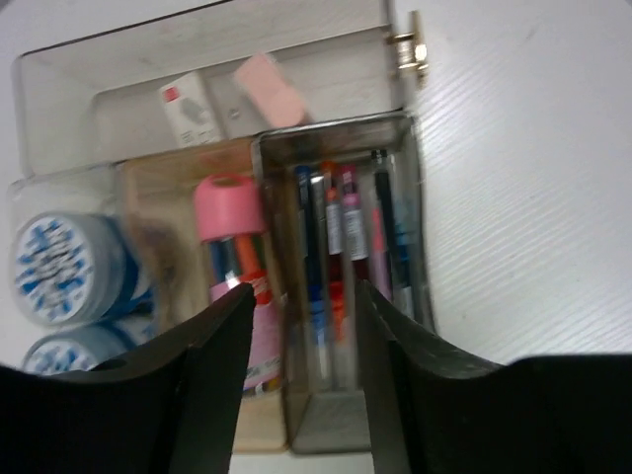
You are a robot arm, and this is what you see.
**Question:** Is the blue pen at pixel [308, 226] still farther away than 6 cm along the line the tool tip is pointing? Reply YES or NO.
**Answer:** YES.

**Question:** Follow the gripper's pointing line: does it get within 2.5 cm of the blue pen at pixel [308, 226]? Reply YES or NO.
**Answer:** NO.

